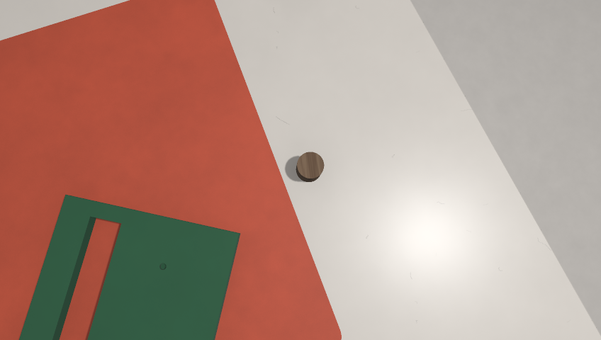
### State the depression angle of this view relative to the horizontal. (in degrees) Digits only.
80

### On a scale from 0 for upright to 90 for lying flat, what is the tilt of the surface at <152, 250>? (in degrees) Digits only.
90

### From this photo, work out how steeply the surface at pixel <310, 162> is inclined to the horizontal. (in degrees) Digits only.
0

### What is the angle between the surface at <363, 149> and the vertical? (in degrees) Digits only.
90

